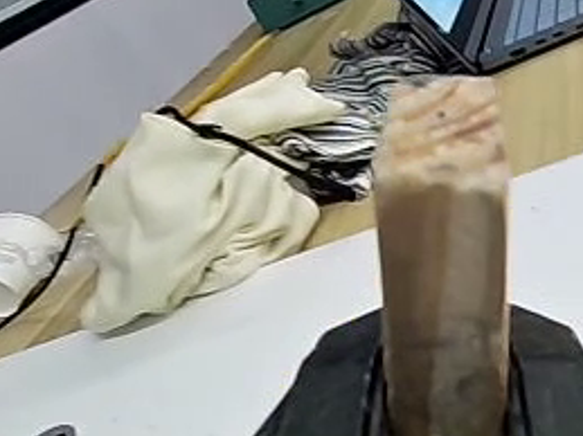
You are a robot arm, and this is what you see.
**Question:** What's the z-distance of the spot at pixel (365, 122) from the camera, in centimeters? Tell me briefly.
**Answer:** Close to 53.6 cm.

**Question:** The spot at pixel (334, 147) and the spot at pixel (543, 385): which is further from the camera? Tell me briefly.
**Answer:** The more distant is the spot at pixel (334, 147).

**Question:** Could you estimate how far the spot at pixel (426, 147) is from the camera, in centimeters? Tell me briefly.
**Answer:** It's 6.5 cm away.

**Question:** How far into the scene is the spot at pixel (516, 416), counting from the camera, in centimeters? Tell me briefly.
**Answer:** The camera is 6.5 cm from the spot at pixel (516, 416).

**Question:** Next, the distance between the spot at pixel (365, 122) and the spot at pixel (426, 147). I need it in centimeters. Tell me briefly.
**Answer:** Somewhere around 47.8 cm.

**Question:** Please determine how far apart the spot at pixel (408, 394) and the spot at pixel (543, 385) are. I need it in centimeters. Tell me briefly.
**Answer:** Straight line: 1.5 cm.

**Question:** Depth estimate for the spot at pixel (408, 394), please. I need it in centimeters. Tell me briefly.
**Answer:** 6.7 cm.

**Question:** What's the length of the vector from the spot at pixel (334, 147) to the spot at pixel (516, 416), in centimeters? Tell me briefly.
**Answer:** About 45.0 cm apart.

